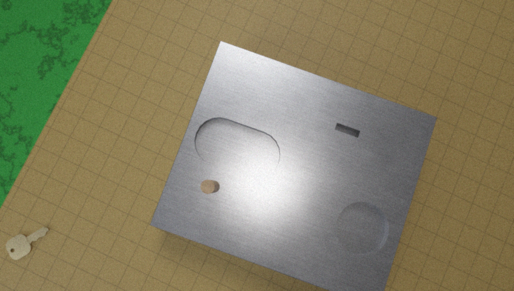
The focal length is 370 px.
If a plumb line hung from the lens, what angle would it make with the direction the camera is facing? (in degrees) 6
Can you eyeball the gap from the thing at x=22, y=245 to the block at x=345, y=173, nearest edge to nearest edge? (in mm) 111
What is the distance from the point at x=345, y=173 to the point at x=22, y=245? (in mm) 317
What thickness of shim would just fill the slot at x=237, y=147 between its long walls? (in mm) 43
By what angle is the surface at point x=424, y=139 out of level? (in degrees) 0
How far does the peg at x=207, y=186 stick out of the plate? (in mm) 47
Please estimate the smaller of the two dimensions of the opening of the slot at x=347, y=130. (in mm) 7
